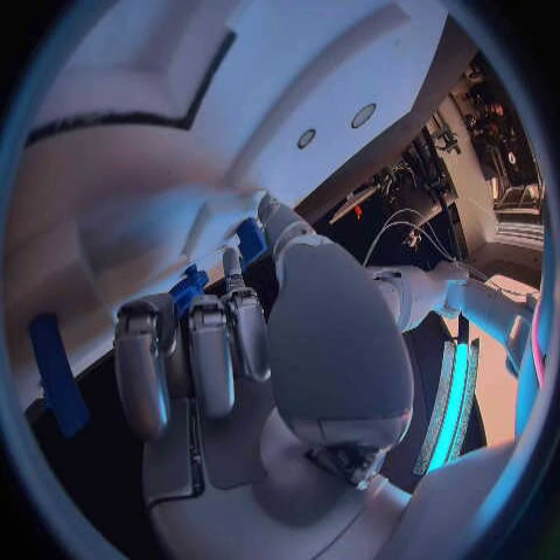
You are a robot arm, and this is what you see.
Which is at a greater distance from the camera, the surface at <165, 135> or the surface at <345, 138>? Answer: the surface at <345, 138>
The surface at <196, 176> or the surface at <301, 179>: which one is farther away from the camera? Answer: the surface at <301, 179>
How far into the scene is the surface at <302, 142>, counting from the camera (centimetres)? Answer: 7.9 centimetres
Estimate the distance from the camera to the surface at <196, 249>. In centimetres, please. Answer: 11.0 centimetres
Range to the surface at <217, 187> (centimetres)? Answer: 7.8 centimetres
